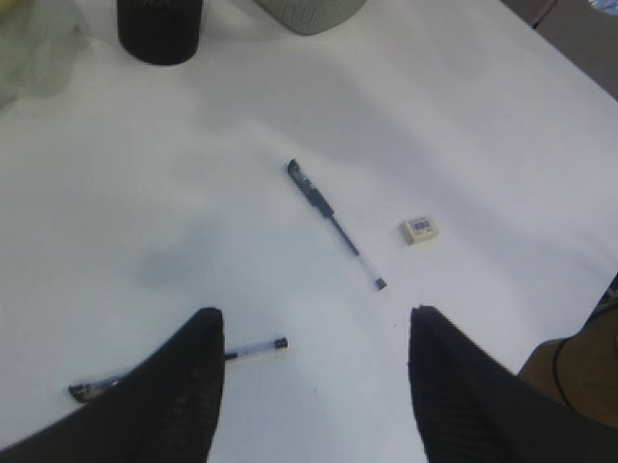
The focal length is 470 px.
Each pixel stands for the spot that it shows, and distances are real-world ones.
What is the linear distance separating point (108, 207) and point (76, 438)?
34.7 centimetres

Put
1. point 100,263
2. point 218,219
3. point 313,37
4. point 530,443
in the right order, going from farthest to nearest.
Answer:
point 313,37 > point 218,219 > point 100,263 > point 530,443

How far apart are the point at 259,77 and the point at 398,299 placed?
27.4 cm

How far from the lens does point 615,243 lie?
0.541 m

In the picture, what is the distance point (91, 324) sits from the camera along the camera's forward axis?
338 millimetres

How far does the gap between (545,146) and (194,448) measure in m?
0.605

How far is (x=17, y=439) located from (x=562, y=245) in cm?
51.4

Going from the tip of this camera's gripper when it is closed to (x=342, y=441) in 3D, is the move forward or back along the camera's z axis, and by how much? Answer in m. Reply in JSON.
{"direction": "forward", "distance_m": 0.228}

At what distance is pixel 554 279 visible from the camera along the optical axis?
48.8 centimetres

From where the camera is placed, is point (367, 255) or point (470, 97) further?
point (470, 97)

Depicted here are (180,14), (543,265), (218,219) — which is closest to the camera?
(218,219)

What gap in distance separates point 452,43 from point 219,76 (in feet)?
1.100

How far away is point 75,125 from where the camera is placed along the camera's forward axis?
16.35 inches

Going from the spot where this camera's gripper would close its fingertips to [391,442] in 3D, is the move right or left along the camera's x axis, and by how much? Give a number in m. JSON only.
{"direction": "right", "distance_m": 0.059}

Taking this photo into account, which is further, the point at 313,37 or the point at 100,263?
the point at 313,37

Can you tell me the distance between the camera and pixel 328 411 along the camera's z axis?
1.168 ft

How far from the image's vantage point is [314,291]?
15.81 inches

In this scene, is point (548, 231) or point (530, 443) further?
point (548, 231)

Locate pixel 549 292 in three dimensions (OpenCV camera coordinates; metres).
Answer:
(0.239, 0.077, 0.477)

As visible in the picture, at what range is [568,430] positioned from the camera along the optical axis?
6.8cm

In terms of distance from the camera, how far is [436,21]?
0.661 metres

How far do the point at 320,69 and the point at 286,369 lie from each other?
1.109 feet

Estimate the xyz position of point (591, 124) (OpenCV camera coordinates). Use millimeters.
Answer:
(380, -122, 646)

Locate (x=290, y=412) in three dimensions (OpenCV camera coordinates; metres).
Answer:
(-0.014, 0.143, 0.348)

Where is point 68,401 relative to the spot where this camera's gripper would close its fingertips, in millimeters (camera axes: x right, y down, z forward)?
(-159, 89, 190)

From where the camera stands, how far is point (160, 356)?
0.093 metres

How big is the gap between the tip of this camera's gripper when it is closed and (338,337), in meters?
0.276
